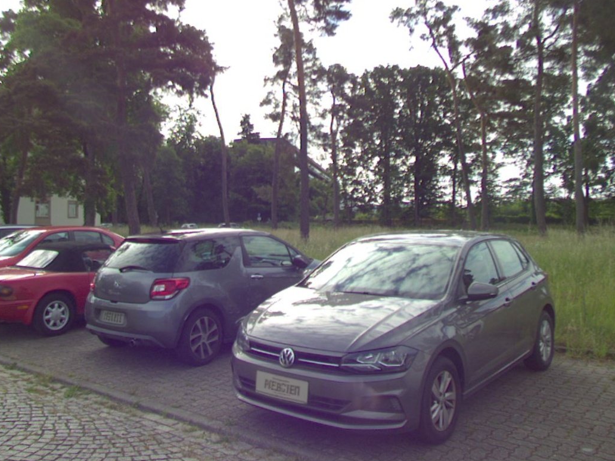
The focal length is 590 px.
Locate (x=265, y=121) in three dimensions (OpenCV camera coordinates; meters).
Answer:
(-4.73, -11.63, 64.54)

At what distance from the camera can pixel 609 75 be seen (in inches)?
1598

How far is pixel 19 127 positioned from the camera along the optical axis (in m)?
16.7

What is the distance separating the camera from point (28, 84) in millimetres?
17766

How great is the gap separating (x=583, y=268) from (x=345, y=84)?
51542 millimetres

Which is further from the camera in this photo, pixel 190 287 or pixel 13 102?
pixel 13 102

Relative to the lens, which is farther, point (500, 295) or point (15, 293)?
point (15, 293)

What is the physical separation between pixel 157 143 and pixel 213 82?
2.87 metres

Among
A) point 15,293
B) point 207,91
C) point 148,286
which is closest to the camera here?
point 148,286

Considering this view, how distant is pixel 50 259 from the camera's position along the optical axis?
29.2ft

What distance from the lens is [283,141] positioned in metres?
62.2

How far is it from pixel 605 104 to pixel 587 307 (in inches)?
1684

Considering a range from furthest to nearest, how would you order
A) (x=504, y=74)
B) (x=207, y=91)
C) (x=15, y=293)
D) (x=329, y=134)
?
1. (x=329, y=134)
2. (x=504, y=74)
3. (x=207, y=91)
4. (x=15, y=293)

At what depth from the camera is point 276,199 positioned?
62.1 meters

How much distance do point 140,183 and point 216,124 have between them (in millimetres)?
27221

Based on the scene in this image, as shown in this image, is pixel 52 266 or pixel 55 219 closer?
pixel 52 266

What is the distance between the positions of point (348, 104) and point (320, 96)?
807cm

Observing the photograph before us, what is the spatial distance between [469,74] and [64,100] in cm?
3927

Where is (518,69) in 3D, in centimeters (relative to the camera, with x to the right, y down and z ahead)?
(1413, -1068, 4186)

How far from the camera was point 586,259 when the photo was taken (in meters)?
13.0

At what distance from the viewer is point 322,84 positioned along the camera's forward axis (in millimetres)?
59163

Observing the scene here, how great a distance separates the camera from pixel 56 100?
18552 millimetres

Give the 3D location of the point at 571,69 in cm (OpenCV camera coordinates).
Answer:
(1501, -901, 3575)
